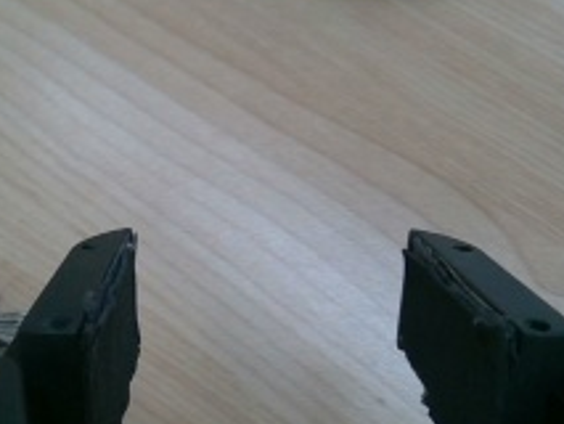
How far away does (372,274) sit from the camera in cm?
17.2

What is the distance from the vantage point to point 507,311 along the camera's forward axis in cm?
7.7

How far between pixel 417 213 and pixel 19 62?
0.145 metres

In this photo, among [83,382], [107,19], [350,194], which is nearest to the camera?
[83,382]

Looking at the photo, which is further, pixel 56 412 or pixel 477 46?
pixel 477 46

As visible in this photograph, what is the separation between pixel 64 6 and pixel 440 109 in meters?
0.137

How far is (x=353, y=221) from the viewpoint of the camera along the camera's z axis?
0.583ft

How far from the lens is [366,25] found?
203 mm

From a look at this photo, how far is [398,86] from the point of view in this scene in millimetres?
195

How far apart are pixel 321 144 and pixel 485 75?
59 millimetres

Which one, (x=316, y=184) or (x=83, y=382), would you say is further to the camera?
(x=316, y=184)

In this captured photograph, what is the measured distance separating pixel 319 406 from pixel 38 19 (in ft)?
0.540

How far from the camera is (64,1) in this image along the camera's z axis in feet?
0.680

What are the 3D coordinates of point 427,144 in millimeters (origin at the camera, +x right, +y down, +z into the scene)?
(45, -21, 187)

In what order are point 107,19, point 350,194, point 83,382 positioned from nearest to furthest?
point 83,382
point 350,194
point 107,19

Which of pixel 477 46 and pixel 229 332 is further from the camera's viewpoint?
pixel 477 46

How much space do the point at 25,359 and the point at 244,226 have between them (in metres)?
0.112

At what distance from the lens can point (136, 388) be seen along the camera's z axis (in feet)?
0.518

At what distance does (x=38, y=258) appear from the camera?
171 millimetres

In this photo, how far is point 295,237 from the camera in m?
0.175

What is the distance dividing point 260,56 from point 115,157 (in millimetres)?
60

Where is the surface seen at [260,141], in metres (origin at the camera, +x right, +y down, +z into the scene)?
(-0.007, -0.022, 0.187)

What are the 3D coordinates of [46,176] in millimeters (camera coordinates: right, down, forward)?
(-77, -12, 181)
